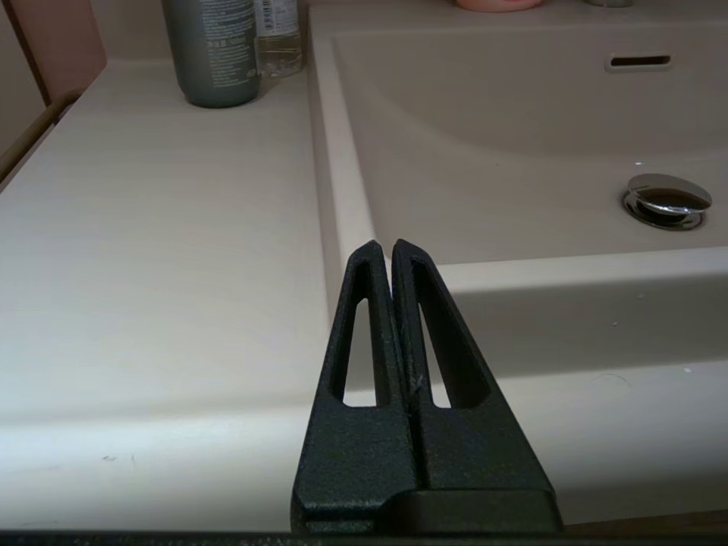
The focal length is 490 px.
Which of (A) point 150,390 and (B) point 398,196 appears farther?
(B) point 398,196

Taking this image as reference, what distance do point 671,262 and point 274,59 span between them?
40.4 centimetres

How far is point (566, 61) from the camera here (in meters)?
0.466

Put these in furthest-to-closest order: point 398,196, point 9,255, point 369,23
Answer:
1. point 369,23
2. point 398,196
3. point 9,255

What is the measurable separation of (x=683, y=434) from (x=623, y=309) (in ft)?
0.197

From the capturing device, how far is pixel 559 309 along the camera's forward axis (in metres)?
0.192

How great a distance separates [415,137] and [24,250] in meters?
0.332

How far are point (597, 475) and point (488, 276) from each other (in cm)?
9.7

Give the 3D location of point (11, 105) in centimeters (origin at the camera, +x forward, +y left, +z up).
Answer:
(53.5, 39.9, 18.9)

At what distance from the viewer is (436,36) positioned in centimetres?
44.1

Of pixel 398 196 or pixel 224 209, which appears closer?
pixel 224 209

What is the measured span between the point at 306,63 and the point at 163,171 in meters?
0.212

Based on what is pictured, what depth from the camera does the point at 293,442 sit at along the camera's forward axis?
18.7 centimetres

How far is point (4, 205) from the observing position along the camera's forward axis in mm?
311

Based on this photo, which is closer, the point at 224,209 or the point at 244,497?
the point at 244,497

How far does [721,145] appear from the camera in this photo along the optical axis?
1.682 ft

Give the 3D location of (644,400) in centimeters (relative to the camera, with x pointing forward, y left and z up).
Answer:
(21.2, -11.9, -5.5)

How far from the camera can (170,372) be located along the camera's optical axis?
0.715 ft

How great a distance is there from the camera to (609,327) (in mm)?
204

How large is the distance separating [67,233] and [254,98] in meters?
0.223

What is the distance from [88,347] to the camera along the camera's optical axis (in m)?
0.228

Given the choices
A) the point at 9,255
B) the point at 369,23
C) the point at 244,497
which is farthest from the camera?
the point at 369,23

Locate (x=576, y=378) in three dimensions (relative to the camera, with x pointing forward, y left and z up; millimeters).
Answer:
(217, -93, -46)
